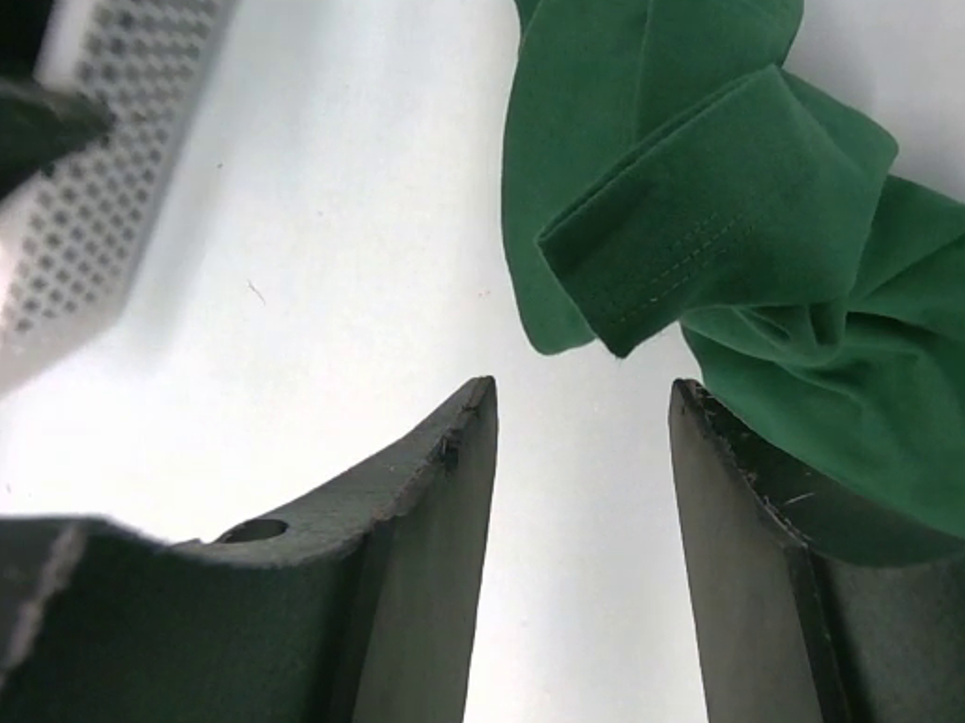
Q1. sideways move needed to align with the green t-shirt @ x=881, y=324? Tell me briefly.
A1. It comes to 9.9cm to the right.

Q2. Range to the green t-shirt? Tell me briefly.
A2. The green t-shirt sits about 24.4cm away.

